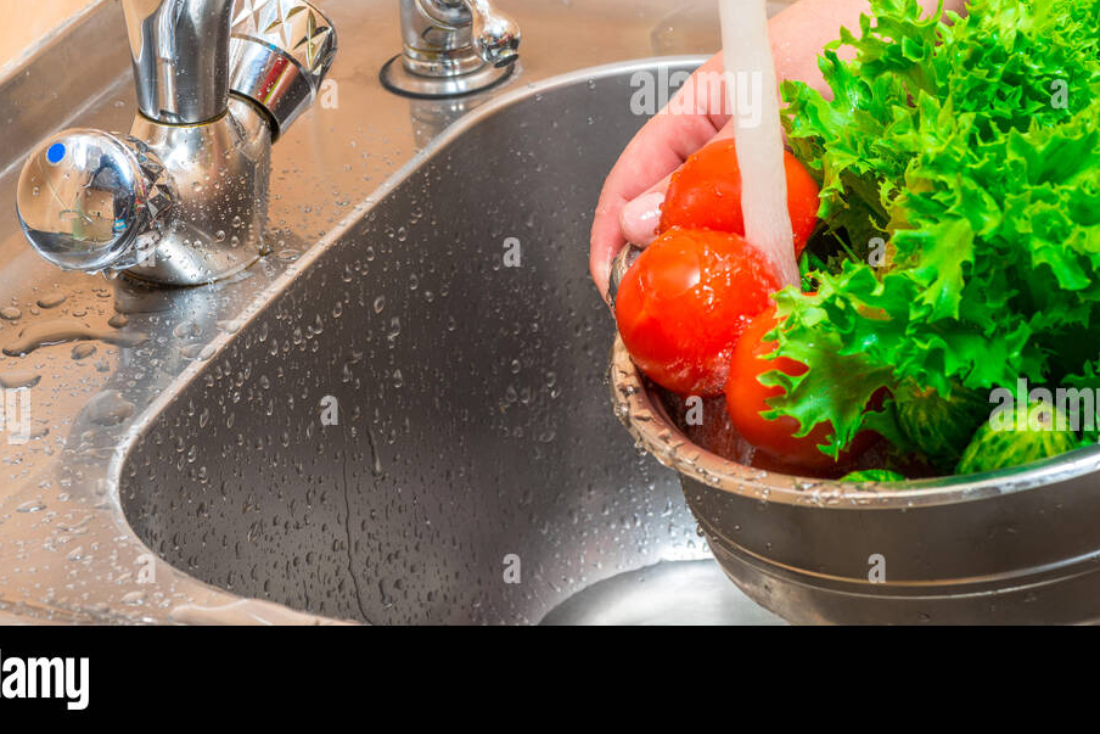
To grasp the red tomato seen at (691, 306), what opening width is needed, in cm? 5.3
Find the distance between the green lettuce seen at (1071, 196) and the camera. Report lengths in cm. 81.2
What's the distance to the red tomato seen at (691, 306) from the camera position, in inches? 34.5
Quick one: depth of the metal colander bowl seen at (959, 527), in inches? 32.2
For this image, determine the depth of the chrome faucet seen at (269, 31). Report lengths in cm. 106.1
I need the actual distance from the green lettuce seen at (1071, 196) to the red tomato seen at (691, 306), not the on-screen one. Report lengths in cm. 13.5
